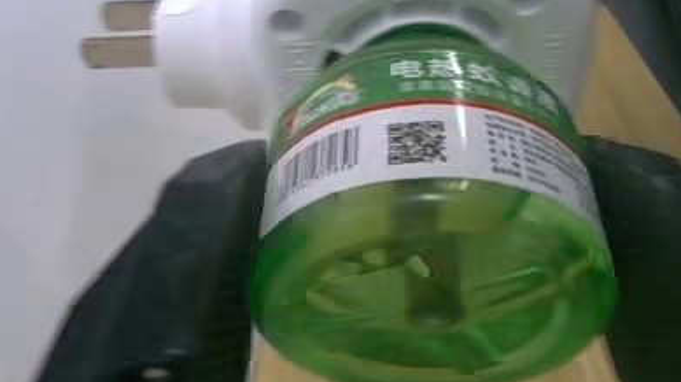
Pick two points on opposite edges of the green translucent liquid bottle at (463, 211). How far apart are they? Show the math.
True span ≈ 3.6 cm
Edge pixels: (265, 211), (596, 211)
Apparent span = 596 − 265 = 331 px
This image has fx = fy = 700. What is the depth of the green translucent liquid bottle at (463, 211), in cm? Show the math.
Distance from the camera = focal length × true span / apparent span = 700 × 3.6 / 331 = 7.6 cm
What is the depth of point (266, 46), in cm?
10.4
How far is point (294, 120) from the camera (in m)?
0.09
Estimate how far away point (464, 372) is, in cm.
8.6
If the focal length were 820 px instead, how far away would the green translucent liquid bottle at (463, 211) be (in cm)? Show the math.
Distance from the camera = focal length × true span / apparent span = 820 × 3.6 / 331 = 8.9 cm
